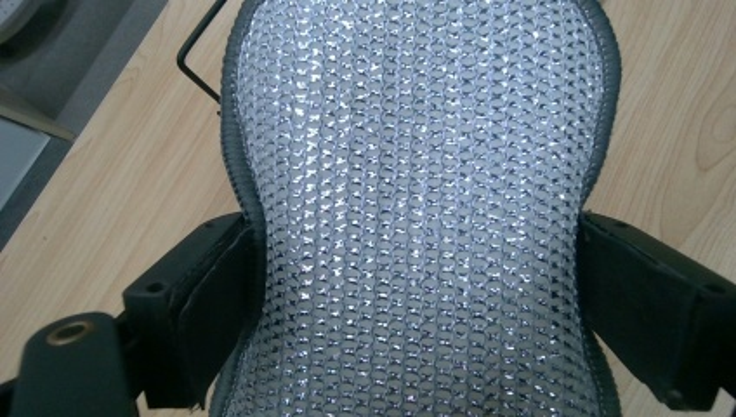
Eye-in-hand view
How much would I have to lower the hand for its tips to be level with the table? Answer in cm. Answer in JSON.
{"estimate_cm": 14.4}
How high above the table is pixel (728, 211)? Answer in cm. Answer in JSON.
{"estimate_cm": 0.0}
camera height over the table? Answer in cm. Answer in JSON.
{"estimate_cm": 25.5}
